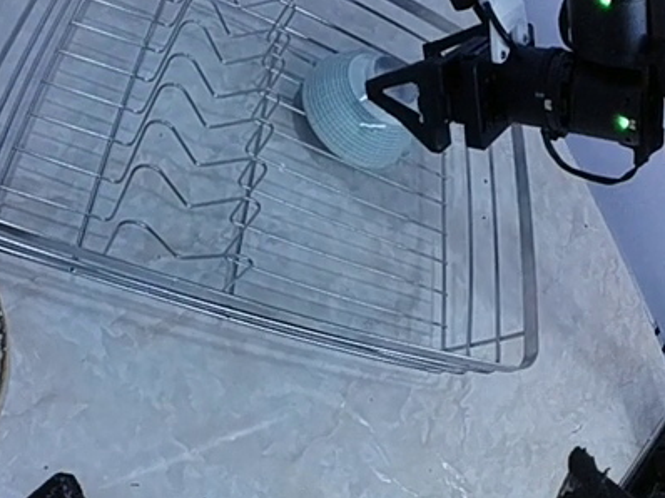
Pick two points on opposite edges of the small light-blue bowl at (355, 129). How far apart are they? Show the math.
Real size ≈ 9.5 cm
Edge pixels: (349, 54), (362, 167)
Apparent size = sqrt((362 - 349)^2 + (167 - 54)^2) = 114 px
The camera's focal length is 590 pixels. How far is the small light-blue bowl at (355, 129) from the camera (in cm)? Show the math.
Distance = focal length * real size / apparent size = 590 * 9.5 / 114 = 49.2 cm
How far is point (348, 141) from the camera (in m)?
0.479
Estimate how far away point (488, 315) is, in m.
0.552
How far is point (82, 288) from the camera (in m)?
0.372
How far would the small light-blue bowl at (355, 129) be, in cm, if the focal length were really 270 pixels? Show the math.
Distance = focal length * real size / apparent size = 270 * 9.5 / 114 = 22.5 cm
